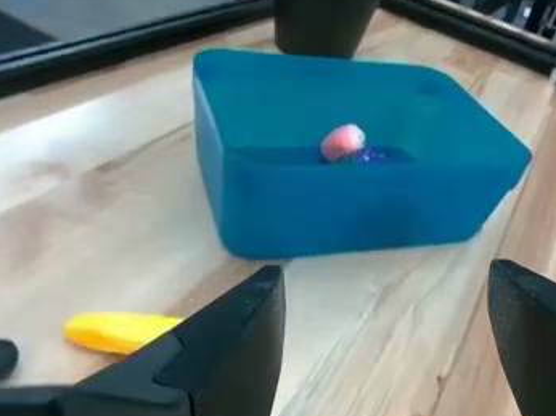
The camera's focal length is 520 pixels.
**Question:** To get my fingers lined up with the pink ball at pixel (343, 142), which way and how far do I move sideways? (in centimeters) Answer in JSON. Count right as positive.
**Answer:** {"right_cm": -0.6}

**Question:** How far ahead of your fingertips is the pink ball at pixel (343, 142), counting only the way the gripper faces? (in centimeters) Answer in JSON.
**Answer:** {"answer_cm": 25.3}

